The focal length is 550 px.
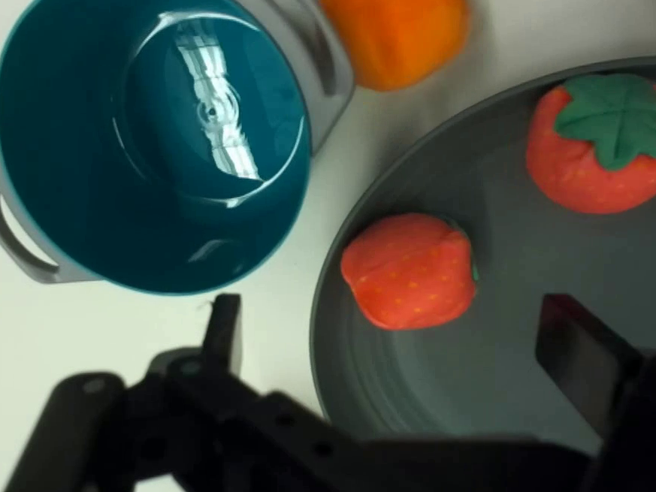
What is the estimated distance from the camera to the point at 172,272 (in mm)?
218

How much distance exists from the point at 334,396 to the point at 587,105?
0.564 ft

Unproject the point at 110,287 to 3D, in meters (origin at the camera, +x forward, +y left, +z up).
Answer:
(0.305, 0.124, -0.024)

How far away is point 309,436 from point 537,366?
0.23 meters

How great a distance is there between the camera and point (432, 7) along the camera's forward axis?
195mm

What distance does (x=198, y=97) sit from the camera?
0.826 feet

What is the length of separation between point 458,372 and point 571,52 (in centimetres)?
15.9

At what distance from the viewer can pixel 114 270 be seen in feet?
0.69

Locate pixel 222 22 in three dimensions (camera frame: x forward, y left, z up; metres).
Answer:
(0.236, 0.046, 0.098)

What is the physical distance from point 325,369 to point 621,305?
14.1cm

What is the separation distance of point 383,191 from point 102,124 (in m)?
0.13

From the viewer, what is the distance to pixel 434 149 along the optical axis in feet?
0.75

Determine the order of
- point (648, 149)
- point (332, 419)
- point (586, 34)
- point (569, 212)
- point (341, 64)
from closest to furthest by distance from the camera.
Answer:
point (341, 64)
point (648, 149)
point (586, 34)
point (569, 212)
point (332, 419)

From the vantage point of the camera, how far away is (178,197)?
270mm

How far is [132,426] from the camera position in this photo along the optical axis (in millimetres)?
107

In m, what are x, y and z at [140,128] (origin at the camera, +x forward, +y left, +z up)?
(0.260, 0.091, 0.057)

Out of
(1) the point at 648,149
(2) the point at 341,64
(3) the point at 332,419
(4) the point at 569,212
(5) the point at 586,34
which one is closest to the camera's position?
(2) the point at 341,64

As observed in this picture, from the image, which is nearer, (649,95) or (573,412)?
(649,95)

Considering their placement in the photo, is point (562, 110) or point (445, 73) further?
point (445, 73)

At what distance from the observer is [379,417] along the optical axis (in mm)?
294

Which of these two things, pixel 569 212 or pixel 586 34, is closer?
pixel 586 34

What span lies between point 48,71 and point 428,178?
0.16 m

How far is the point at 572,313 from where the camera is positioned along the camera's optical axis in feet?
0.48
